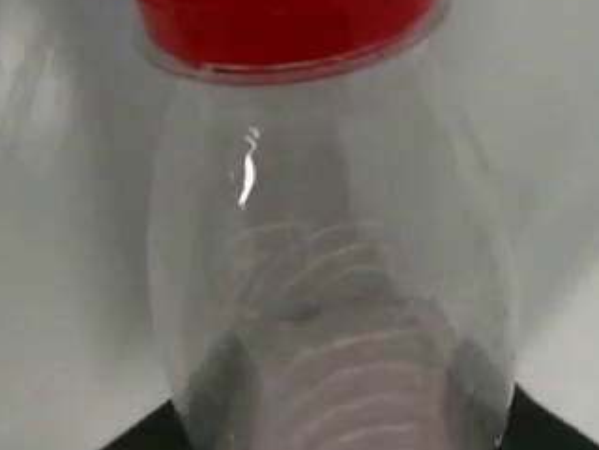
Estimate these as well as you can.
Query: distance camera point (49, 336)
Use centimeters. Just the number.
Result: 14.5
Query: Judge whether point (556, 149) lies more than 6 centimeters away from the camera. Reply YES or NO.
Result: YES
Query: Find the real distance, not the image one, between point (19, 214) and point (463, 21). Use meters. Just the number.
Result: 0.082
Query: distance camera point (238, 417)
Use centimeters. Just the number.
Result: 10.0
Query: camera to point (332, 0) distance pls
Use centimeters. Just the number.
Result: 9.7
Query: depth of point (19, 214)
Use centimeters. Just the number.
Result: 12.9
